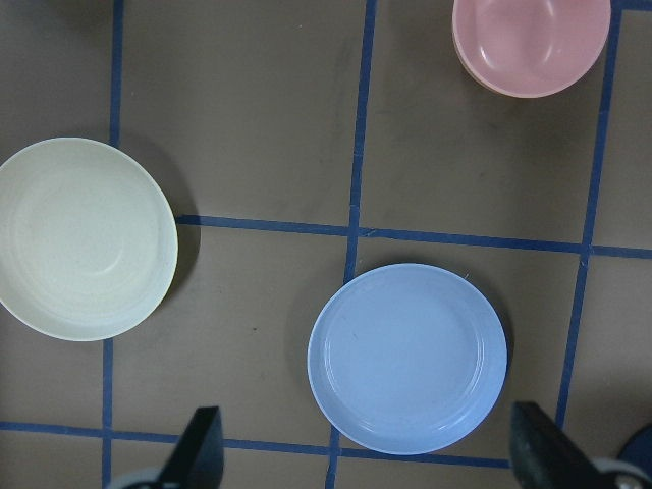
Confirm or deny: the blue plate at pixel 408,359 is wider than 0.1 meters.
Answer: yes
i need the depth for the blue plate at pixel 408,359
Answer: 49.4 centimeters
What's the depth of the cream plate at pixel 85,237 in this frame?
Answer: 47.8 centimeters
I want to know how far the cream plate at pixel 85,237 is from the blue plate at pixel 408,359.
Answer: 35.2 centimeters
